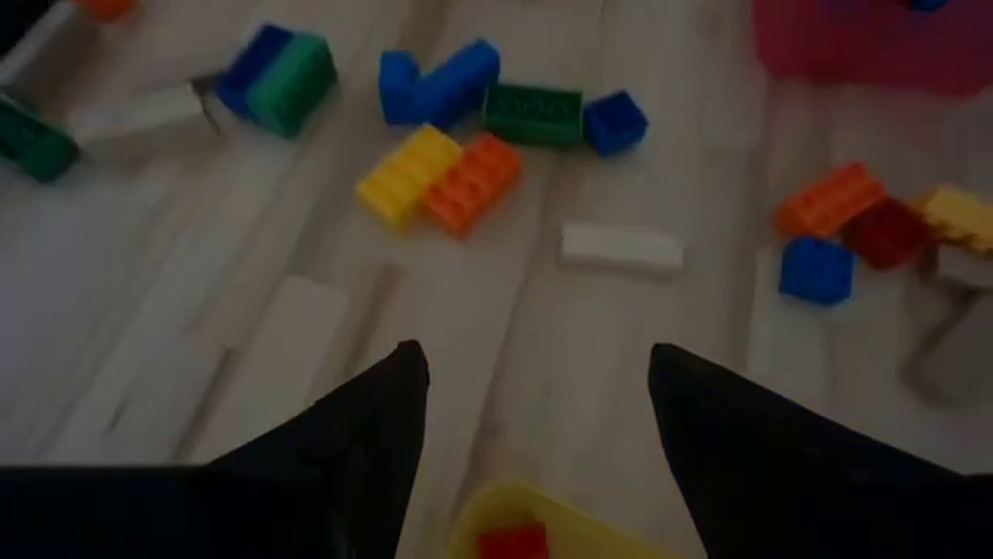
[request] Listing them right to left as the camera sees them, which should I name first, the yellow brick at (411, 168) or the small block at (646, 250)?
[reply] the small block
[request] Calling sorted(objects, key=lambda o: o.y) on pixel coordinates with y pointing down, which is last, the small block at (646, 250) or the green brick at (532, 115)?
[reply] the small block
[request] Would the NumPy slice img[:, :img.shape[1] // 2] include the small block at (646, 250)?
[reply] no
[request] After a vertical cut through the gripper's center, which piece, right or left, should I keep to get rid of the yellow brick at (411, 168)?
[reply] right
